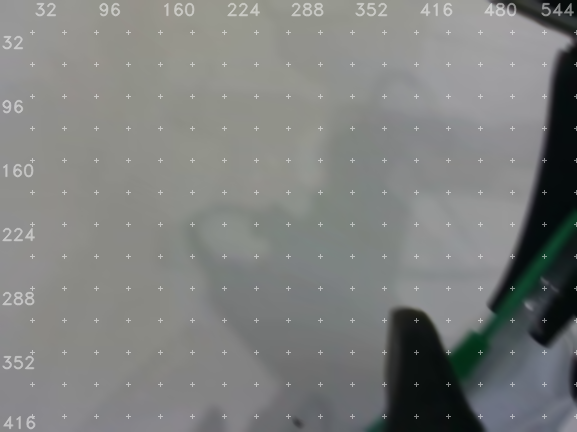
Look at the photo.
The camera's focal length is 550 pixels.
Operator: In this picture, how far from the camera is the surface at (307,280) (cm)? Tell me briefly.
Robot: The camera is 33.3 centimeters from the surface at (307,280).
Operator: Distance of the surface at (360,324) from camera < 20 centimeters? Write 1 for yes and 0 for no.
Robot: 0
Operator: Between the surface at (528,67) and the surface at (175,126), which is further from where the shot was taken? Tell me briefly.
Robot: The farther one is the surface at (528,67).
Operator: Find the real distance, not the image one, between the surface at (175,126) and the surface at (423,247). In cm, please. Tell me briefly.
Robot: Straight line: 17.2 centimeters.
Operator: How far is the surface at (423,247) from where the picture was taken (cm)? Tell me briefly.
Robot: 34.5 centimeters, roughly.
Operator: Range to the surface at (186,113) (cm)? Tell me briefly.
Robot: 34.7 centimeters or so.
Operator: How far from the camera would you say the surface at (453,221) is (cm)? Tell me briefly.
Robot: 36.0 centimeters or so.
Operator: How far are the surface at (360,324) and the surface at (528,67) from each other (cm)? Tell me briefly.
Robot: Somewhere around 25.8 centimeters.
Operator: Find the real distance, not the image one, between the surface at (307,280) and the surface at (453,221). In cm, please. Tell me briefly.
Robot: Close to 10.5 centimeters.
